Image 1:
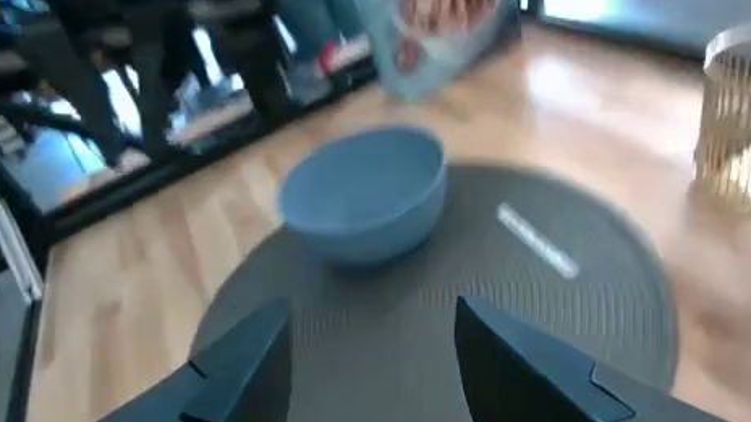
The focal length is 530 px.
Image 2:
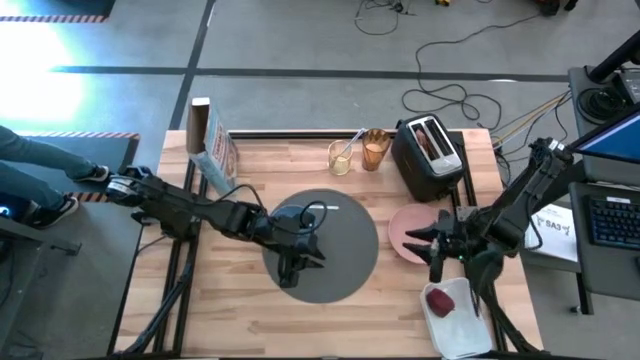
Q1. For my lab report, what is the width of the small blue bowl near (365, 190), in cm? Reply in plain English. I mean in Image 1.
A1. 14.2 centimetres

